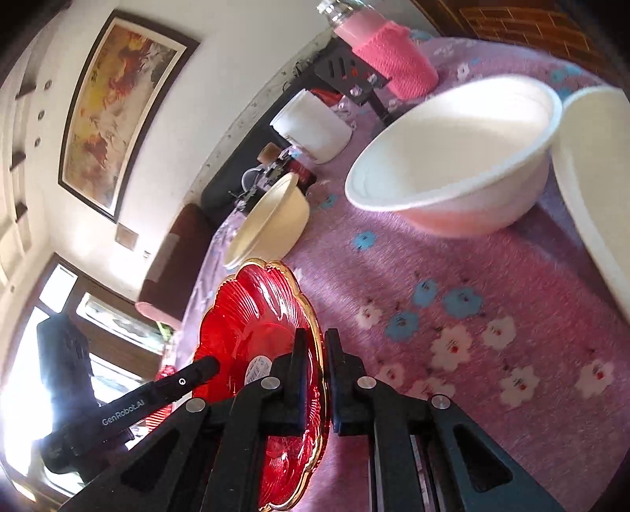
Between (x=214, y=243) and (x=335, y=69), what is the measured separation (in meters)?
0.64

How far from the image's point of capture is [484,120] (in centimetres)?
11.9

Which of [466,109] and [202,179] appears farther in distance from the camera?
[202,179]

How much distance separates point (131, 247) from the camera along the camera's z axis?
2185mm

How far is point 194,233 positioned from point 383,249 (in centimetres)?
180.2

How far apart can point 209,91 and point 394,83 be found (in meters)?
1.59

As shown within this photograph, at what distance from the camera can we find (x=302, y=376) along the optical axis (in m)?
0.08

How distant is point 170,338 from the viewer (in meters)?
2.47

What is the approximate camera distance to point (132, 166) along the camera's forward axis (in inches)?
59.67

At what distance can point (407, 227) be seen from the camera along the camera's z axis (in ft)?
0.58

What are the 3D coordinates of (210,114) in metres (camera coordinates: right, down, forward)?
(-0.709, -1.106, 1.335)

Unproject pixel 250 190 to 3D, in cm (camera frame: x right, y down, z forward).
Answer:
(-11.1, -14.9, 41.7)

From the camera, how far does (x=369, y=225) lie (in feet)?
0.70

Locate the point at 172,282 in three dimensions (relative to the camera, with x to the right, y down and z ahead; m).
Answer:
(-0.900, 0.070, 1.391)

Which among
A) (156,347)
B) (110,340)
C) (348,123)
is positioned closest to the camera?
(348,123)

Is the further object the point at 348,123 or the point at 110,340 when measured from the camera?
the point at 110,340

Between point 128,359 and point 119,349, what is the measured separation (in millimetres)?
183

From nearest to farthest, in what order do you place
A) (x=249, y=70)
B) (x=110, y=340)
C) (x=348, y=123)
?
1. (x=348, y=123)
2. (x=249, y=70)
3. (x=110, y=340)

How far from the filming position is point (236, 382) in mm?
180

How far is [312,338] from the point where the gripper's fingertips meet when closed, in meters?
0.02

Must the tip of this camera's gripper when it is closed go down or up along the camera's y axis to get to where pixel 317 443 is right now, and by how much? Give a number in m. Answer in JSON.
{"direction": "down", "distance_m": 0.032}

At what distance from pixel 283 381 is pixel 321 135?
1.125 feet

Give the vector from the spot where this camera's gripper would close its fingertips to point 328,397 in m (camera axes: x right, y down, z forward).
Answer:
(0.005, 0.011, -0.046)

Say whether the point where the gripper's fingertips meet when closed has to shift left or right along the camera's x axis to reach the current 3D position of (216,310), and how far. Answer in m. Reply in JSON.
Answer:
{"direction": "left", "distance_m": 0.080}

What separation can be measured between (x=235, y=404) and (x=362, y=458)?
10.2 centimetres

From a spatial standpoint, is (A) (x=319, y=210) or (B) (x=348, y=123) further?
(B) (x=348, y=123)

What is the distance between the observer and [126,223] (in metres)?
1.94
